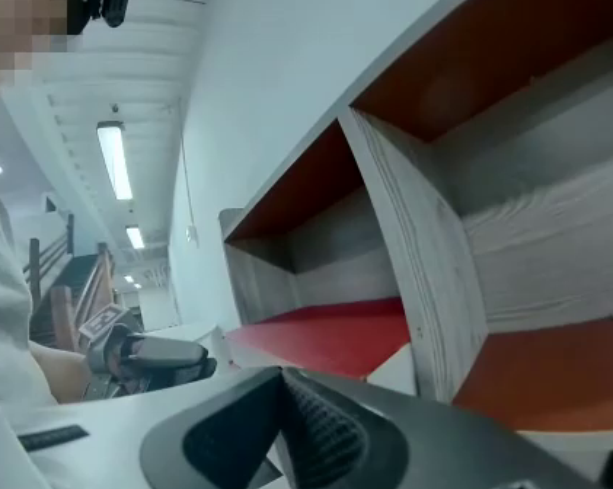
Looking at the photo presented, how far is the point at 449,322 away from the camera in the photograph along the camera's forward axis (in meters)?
0.133

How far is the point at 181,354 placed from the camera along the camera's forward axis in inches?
7.11

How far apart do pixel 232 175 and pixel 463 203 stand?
666 millimetres

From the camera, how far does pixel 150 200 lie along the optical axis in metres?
2.754

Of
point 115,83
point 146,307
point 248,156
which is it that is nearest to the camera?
point 248,156

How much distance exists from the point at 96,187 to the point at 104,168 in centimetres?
40.9

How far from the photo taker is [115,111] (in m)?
1.302

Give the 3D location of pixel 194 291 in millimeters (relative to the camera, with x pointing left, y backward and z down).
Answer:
(893, -1589, 377)

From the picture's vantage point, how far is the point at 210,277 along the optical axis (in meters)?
1.091

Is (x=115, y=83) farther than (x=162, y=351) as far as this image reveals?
Yes

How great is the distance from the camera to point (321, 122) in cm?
15.0

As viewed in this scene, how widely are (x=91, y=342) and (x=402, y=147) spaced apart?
37.6 cm

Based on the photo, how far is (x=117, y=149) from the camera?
1316 mm

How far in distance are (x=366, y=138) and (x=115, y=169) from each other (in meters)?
2.298

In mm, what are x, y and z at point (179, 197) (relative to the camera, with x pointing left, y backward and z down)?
(1115, -1741, -433)

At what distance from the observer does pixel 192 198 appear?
126.3cm

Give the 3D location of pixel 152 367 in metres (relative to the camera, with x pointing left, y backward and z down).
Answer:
(0.158, -0.175, 0.127)

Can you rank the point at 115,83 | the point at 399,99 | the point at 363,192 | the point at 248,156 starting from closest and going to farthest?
the point at 399,99 < the point at 363,192 < the point at 248,156 < the point at 115,83

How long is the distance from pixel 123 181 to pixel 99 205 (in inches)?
50.96

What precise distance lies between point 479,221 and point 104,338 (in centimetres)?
42.5

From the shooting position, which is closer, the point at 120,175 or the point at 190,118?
the point at 190,118

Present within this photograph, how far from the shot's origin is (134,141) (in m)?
1.708

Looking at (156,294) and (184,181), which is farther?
(156,294)
